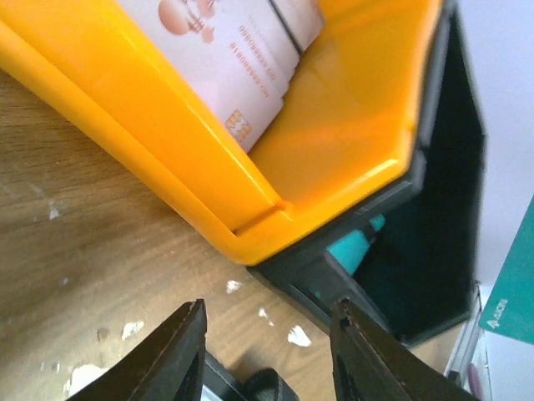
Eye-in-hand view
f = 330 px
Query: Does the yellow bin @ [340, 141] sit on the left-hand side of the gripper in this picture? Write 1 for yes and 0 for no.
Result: 0
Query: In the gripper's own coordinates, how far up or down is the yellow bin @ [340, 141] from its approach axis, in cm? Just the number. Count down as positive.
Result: -4.1
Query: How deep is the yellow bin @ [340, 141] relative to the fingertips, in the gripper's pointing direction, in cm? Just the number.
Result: 4.6
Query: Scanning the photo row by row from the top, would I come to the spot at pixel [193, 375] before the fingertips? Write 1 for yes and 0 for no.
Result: 0
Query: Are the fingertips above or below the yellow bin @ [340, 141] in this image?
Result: below
